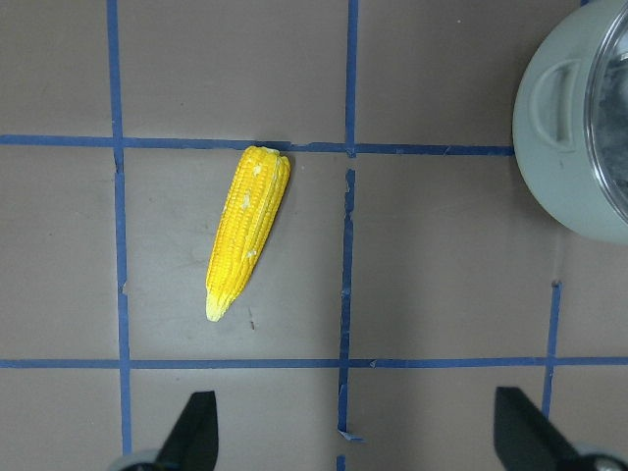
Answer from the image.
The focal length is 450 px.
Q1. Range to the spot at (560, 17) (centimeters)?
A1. 47.5 centimeters

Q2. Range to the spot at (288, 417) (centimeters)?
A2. 51.7 centimeters

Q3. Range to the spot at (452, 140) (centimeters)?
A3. 48.5 centimeters

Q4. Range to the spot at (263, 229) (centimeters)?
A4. 45.4 centimeters

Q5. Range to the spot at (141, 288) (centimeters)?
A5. 48.7 centimeters

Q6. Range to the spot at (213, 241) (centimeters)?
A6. 48.6 centimeters

